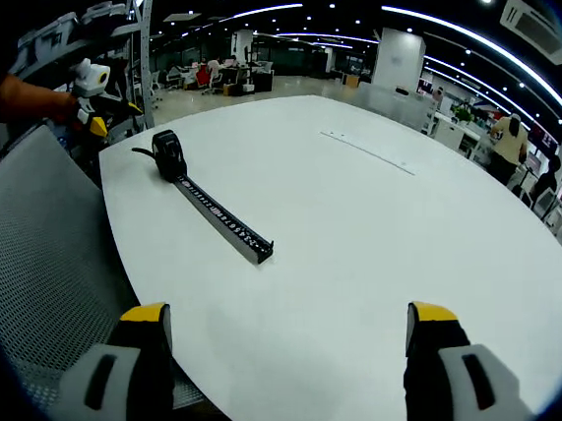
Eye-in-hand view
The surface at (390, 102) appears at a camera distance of 99 centimeters.
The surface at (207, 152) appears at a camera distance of 44 centimeters.
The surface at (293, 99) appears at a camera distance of 98 centimeters.
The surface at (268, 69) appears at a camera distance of 439 centimeters.
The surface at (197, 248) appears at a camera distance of 25 centimeters.
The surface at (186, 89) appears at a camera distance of 453 centimeters.
